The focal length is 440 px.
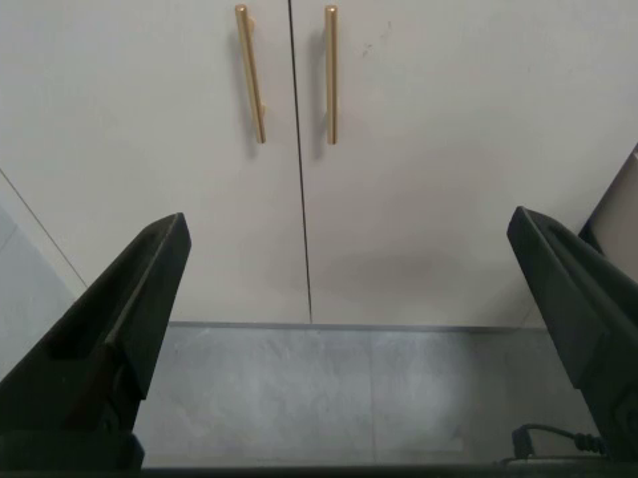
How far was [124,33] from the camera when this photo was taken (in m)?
0.414

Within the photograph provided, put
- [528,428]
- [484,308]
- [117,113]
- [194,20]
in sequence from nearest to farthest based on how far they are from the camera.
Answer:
[194,20] < [117,113] < [528,428] < [484,308]

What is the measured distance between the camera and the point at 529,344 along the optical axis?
89.9 centimetres

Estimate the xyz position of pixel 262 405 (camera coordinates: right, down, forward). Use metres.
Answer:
(-0.107, 0.314, 0.817)

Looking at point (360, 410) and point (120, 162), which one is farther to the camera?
point (360, 410)

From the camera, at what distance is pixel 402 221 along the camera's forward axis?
613mm

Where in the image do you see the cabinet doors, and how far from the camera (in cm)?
[427,173], 54.7 cm

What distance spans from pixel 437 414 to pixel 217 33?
730 mm

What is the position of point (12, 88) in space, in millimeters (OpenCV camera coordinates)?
(-325, -160, 459)

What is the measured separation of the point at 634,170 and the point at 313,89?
0.417 metres

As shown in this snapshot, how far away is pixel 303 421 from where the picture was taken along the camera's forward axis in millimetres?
799

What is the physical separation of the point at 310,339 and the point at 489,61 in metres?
0.636

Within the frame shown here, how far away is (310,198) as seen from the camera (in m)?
0.580

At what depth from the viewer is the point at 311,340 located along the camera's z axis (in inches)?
35.63

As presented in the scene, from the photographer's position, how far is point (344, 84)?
0.455 metres

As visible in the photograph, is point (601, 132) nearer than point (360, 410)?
Yes

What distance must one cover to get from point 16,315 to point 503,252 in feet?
2.372

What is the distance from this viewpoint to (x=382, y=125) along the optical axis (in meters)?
0.494
